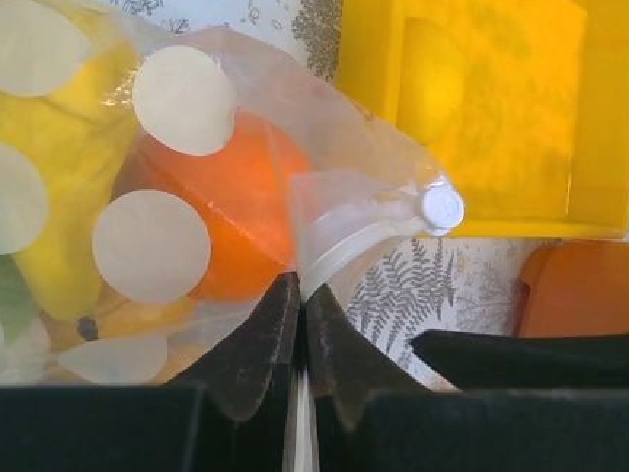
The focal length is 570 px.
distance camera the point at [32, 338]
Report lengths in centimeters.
17.9

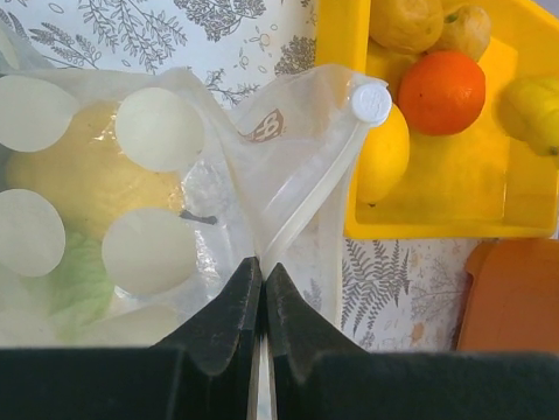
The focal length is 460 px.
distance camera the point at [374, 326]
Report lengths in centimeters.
45.3

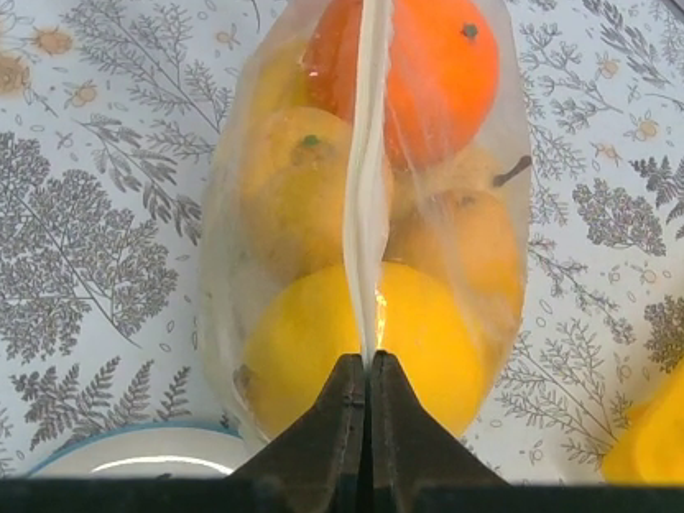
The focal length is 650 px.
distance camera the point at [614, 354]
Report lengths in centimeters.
39.8

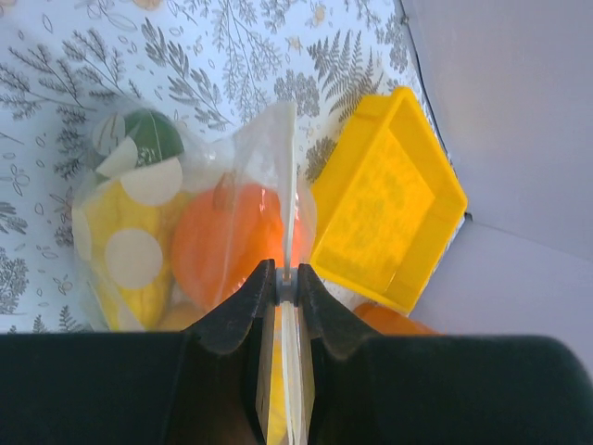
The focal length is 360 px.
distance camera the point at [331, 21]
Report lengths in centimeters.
38.9

